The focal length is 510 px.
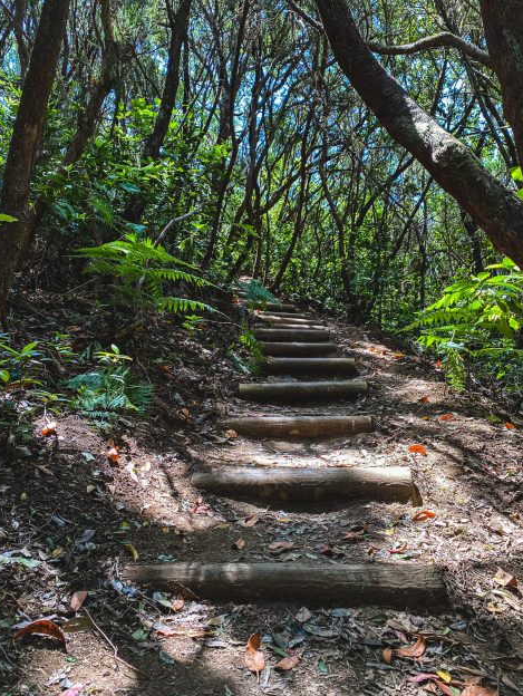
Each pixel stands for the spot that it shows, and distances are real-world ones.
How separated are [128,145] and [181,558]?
16.0 ft

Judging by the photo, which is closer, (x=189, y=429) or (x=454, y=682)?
(x=454, y=682)

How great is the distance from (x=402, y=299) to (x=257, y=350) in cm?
457

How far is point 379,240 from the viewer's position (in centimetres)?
840

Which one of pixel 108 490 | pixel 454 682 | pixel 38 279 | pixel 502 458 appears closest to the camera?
pixel 454 682

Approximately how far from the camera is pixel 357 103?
8036 mm

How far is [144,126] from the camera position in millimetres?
5700

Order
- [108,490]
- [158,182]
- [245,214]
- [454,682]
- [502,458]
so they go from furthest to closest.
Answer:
[245,214] > [158,182] > [502,458] > [108,490] > [454,682]

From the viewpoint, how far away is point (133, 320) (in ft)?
13.1

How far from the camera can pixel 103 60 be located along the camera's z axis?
4712 mm

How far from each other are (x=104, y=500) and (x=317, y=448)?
5.68 ft

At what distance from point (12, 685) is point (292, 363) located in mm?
4144

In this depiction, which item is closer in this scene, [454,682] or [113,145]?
[454,682]

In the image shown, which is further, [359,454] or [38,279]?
[38,279]

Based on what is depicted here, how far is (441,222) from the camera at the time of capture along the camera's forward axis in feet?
35.7

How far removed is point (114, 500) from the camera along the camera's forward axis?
8.53 ft

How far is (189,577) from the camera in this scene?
2211 millimetres

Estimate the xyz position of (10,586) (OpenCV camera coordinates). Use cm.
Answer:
(-92, 88, 191)

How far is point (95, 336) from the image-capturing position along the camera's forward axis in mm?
3917

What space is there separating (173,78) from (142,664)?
233 inches

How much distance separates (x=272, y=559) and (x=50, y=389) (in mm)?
1659

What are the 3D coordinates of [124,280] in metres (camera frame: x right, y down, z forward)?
(-1.00, -0.49, 3.75)

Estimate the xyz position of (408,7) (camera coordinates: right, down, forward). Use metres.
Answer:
(2.22, -5.13, 7.68)
